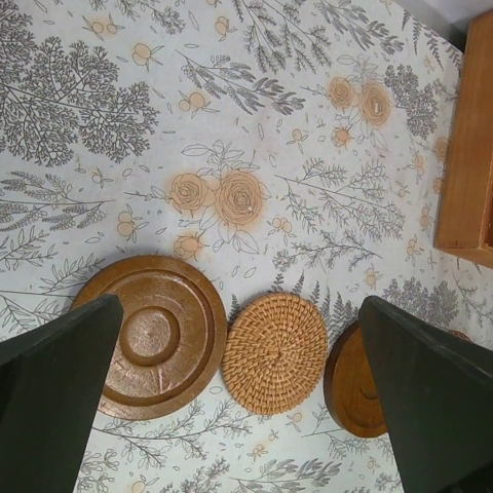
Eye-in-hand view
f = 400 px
The lateral correction needed for the woven coaster at pixel <274, 356> is to the right.
Moving straight along its axis, the tool tip reaches the level of the woven coaster at pixel <274, 356> after 5.7cm.
